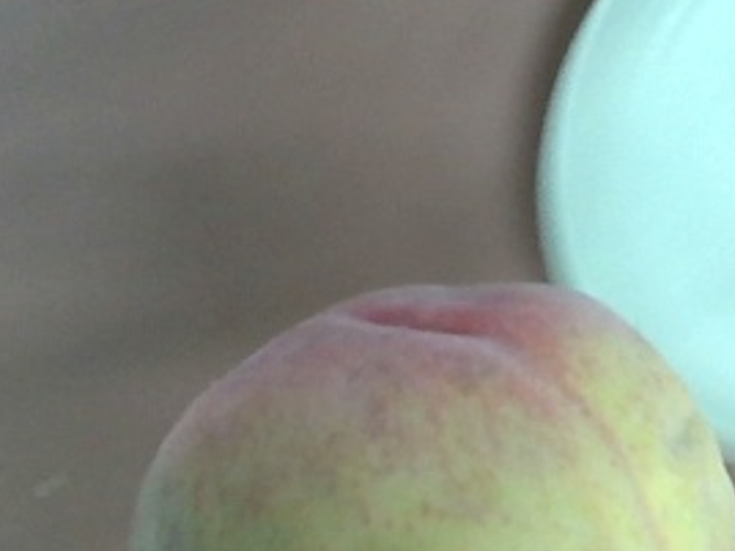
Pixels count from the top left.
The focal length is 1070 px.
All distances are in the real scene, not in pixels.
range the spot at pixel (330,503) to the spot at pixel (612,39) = 23.0 centimetres
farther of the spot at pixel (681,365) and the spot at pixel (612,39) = the spot at pixel (681,365)
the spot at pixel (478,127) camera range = 33.2 centimetres
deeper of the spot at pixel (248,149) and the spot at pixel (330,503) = the spot at pixel (248,149)
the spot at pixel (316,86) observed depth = 33.1 centimetres
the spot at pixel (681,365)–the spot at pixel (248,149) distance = 16.0 centimetres
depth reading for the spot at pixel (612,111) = 31.6 centimetres
